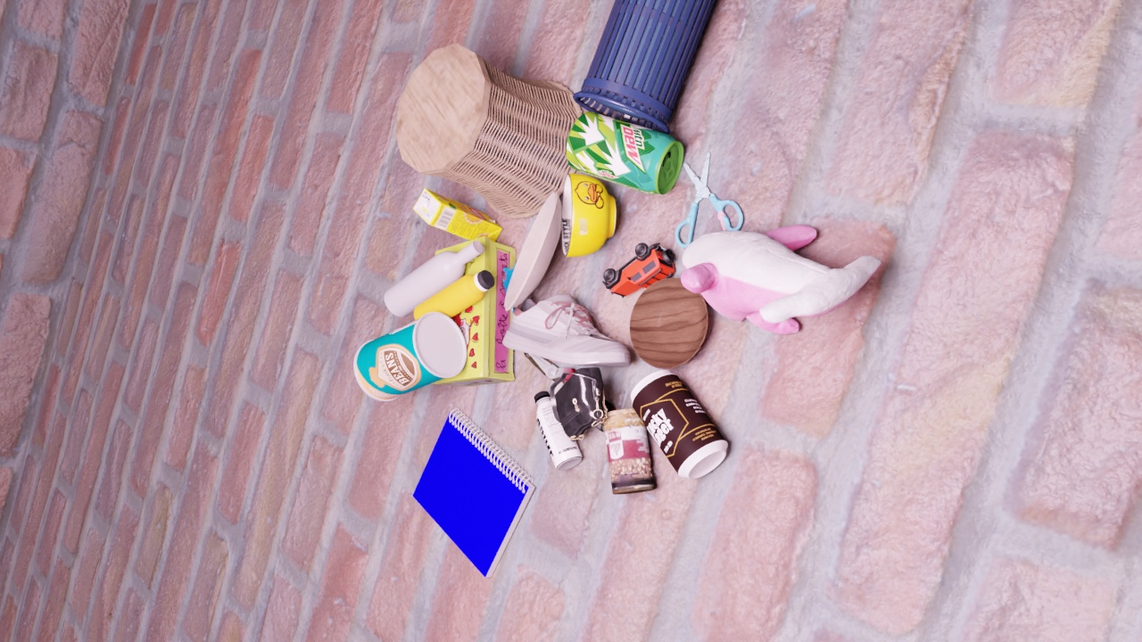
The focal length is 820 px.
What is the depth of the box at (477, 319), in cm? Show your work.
Opposite edges: (508, 245), (476, 383)
True size ≈ 22.2 cm
Size in the image = √((508 - 476)² + (383 - 245)²) = 142 px
Distance = focal length · true size / size in the image = 820 · 22.2 / 142 = 128.2 cm
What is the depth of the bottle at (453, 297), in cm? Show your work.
Opposite edges: (416, 319), (489, 271)
True size ≈ 13.1 cm
Size in the image = √((489 - 416)² + (319 - 271)²) = 87 px
Distance = focal length · true size / size in the image = 820 · 13.1 / 87 = 123.5 cm
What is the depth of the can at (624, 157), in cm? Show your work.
Opposite edges: (567, 135), (681, 170)
True size ≈ 16.1 cm
Size in the image = √((681 - 567)² + (170 - 135)²) = 119 px
Distance = focal length · true size / size in the image = 820 · 16.1 / 119 = 110.9 cm
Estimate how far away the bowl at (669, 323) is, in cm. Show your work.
Opposite edges: (669, 277), (669, 369)
True size ≈ 11.9 cm
Size in the image = 369 - 277 = 92 px
Distance = focal length · true size / size in the image = 820 · 11.9 / 92 = 106.1 cm
